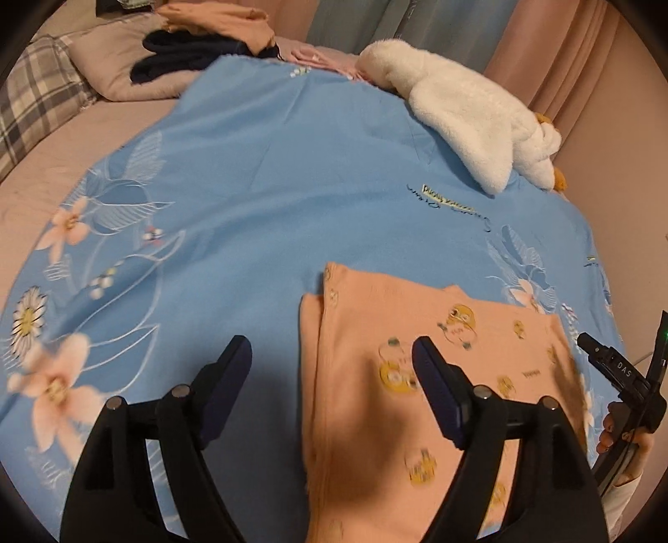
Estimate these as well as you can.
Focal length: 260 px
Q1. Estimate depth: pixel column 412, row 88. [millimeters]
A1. 394 millimeters

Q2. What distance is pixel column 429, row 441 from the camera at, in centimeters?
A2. 13.4 centimeters

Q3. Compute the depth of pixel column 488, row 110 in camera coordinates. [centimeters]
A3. 35.6 centimeters

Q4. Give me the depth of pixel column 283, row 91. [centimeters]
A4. 33.8 centimeters

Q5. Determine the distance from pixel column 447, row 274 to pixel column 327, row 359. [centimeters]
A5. 17.8 centimeters

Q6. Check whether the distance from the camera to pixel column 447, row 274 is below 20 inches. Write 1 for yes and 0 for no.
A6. 1

